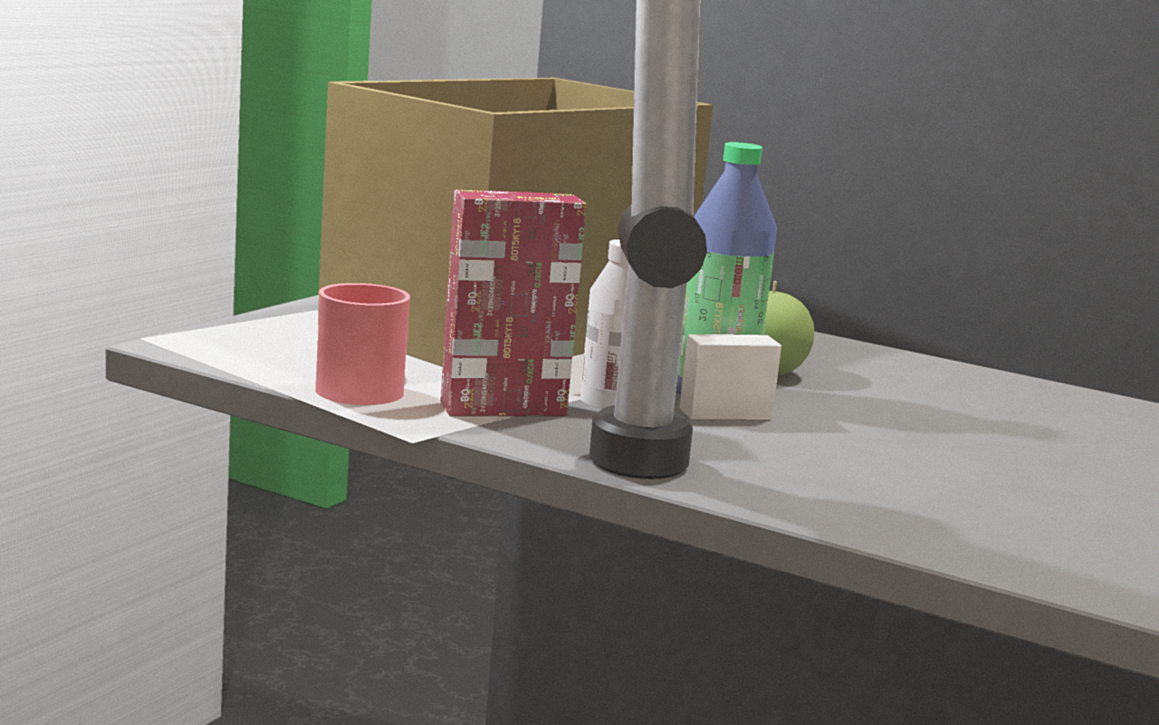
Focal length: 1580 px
Comparing how far the surface at 424,188 and the surface at 231,212 are from the camera, the nearer is the surface at 424,188.
distance from the surface at 719,406 to the surface at 231,212 is roughly 0.89 m
The estimated distance from the surface at 592,186 to the bottle seen at 732,255 is 0.16 m.
The camera is separated from the mug seen at 361,343 by 1.21 m.
By my estimate, the bottle seen at 732,255 is 1.28 m from the camera.
